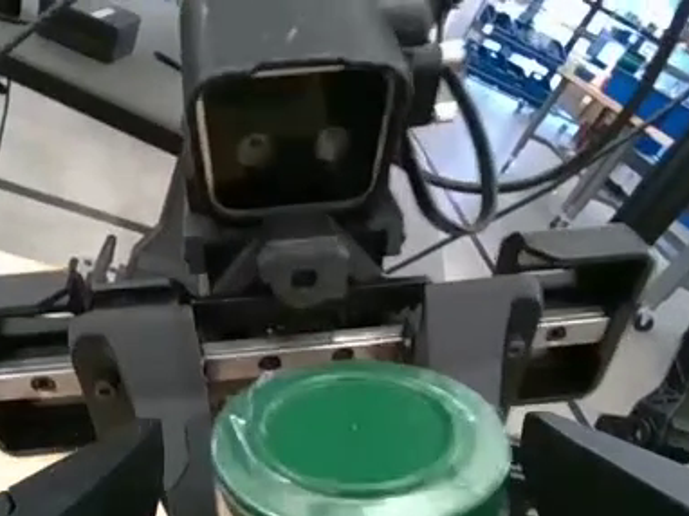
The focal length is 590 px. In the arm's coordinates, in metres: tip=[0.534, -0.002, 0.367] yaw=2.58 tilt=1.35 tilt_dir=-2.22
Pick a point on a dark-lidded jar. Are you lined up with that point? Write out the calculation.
Dark-lidded jar: pixel (361, 442)
Going straight down, the gripper lands at: (338, 432)
Error right in the picture ~ -0.006 m (measured in the arm's xy plane; from this camera angle, the point appears right of the landing spot)
Error up in the picture ~ -0.021 m
Picture right, in the arm's axes = (cos(yaw), sin(yaw)) = (cos(2.58), sin(2.58)) = (-0.846, 0.533)
Picture up, in the arm's axes = (-sin(yaw), cos(yaw)) = (-0.533, -0.846)
Move = error right * picture right + error up * picture up = -0.006 * (-0.846, 0.533) + (-0.021) * (-0.533, -0.846) = (0.016, 0.015) m
Goal = tip + move = (0.534, -0.002) + (0.016, 0.015) = (0.550, 0.013) m
Distance to move = sqrt(0.016**2 + 0.015**2) = 0.022 m
Lined up (within 0.02 m)? 0.022 >= 0.02, so no
